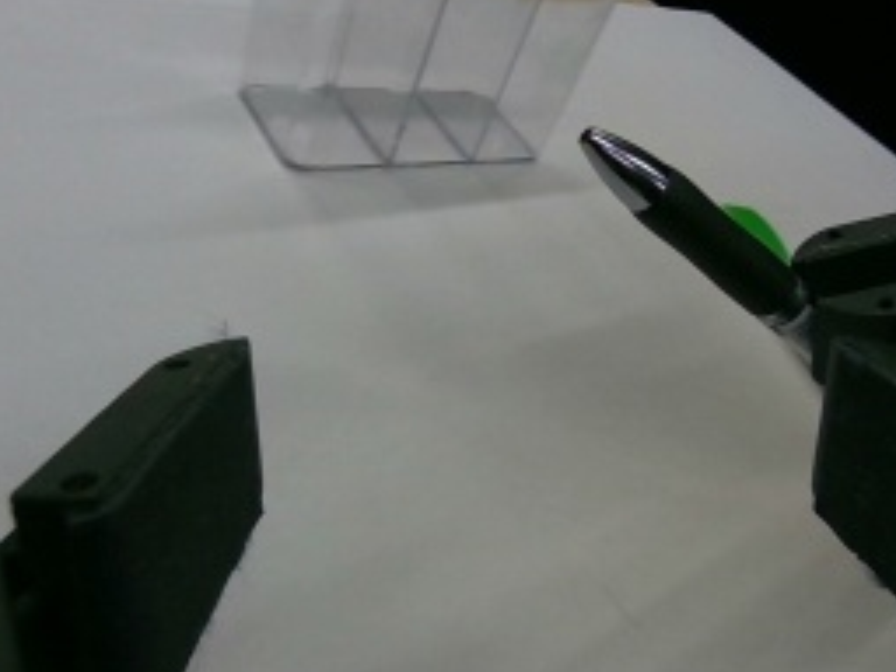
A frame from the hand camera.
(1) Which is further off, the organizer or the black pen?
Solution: organizer
